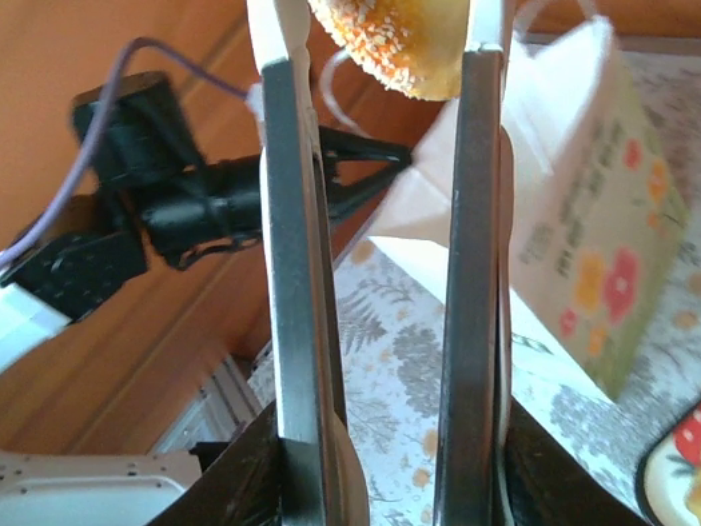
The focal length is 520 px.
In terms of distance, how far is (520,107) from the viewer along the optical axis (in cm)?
36.9

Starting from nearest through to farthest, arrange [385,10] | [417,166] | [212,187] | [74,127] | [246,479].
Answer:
[246,479], [385,10], [74,127], [212,187], [417,166]

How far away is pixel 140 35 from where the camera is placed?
2.044ft

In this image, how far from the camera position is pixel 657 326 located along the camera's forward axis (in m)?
0.474

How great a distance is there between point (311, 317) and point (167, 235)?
32.6cm

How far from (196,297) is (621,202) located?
62.4 cm

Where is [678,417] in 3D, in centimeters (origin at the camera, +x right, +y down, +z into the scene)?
(27.1, 12.8, 41.6)

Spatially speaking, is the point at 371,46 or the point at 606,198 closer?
the point at 371,46

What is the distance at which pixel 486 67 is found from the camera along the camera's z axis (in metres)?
0.093

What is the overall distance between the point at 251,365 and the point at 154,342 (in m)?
0.155

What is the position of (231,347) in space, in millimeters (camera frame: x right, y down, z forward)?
(-199, 142, 890)

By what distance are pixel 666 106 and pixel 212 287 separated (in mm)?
673

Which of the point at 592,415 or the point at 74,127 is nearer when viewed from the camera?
the point at 74,127

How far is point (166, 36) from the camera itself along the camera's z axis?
63.8cm

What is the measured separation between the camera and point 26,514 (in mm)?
447

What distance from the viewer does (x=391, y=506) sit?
0.561 metres

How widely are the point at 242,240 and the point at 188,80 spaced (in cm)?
38.6

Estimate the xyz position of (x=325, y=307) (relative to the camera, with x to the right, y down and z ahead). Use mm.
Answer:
(-4, 7, 85)

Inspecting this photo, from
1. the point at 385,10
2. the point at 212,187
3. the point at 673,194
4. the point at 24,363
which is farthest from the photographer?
the point at 24,363

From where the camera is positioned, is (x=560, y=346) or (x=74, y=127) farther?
(x=560, y=346)

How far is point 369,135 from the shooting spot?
0.852 meters

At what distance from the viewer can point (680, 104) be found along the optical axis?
0.576 meters

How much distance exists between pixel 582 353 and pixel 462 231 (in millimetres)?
361
